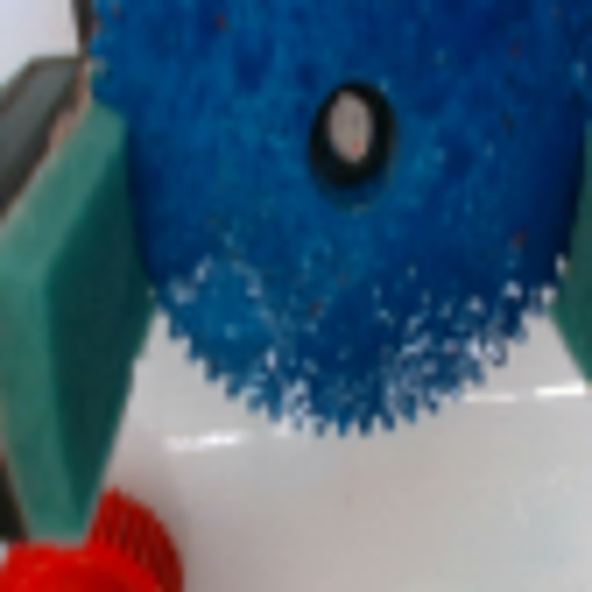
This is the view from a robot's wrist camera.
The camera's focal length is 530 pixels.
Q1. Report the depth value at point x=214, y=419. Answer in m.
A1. 0.334

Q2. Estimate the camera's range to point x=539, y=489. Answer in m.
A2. 0.336

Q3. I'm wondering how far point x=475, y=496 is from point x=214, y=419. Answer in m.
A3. 0.185

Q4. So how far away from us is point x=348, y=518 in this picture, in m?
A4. 0.348

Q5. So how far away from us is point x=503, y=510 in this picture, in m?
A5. 0.341

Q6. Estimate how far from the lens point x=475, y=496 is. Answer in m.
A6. 0.338

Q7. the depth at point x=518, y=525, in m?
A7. 0.345

